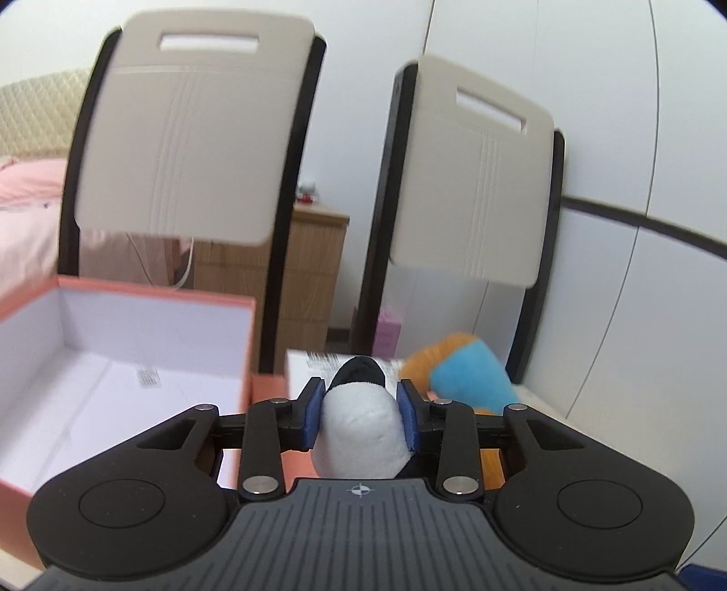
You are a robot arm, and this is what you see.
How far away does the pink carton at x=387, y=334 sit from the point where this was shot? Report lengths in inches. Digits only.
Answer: 46.4
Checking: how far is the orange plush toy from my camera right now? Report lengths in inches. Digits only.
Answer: 10.9
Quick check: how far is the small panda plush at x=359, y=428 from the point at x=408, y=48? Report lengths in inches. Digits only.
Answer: 58.7
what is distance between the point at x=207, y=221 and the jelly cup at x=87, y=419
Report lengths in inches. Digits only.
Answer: no jelly cup in view
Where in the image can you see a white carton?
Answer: x=309, y=364
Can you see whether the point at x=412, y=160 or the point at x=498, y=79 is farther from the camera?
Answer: point at x=498, y=79
